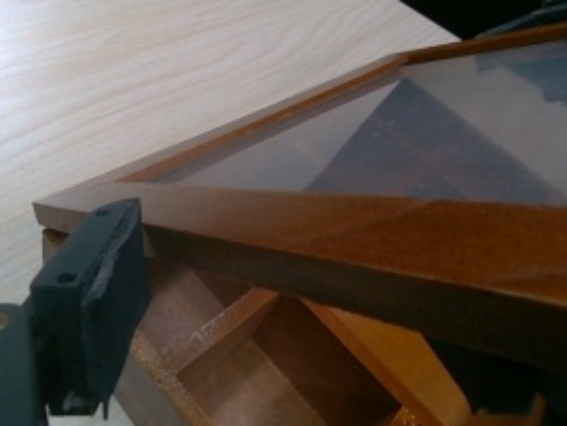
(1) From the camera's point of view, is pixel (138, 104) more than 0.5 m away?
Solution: no
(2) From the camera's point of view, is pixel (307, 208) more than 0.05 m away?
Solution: yes
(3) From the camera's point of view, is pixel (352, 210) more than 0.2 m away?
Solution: no
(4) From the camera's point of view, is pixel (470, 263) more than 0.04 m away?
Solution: yes
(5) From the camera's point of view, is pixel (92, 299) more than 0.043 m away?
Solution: yes
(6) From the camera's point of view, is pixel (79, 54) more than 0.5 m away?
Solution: no
